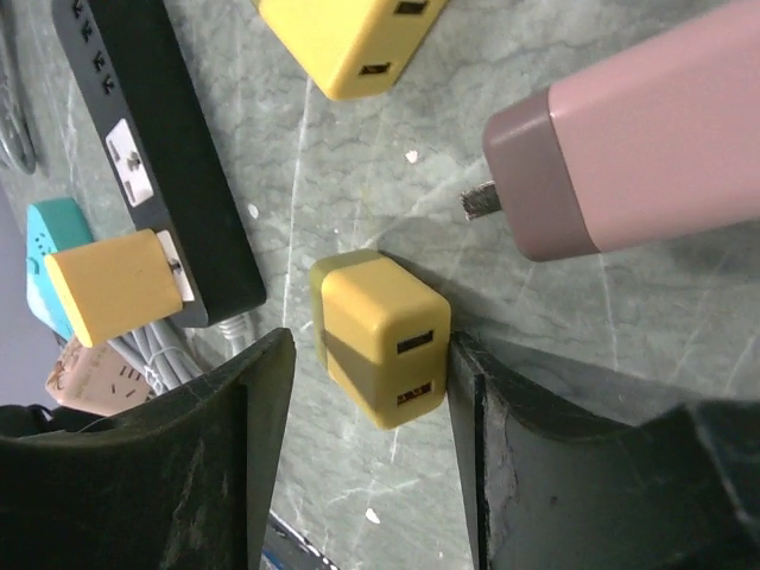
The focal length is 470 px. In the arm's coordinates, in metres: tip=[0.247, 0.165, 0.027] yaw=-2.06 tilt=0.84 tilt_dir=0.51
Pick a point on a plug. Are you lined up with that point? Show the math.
Plug: pixel (381, 323)
Going straight down, the gripper lands at: (379, 334)
Error right in the picture ≈ 0.017 m
Error up in the picture ≈ 0.018 m
Picture right, in the arm's axes = (cos(yaw), sin(yaw)) = (cos(-2.06), sin(-2.06)) = (-0.470, -0.883)
Picture up, in the arm's axes = (-sin(yaw), cos(yaw)) = (0.883, -0.470)
Move = error right × picture right + error up × picture up = 0.017 × (-0.470, -0.883) + 0.018 × (0.883, -0.470) = (0.008, -0.023) m
Goal = tip + move = (0.247, 0.165) + (0.008, -0.023) = (0.255, 0.142) m
Distance to move = √(0.008² + (-0.023)²) = 0.024 m
Lined up (within 0.02 m)? 0.024 ≥ 0.02, so no
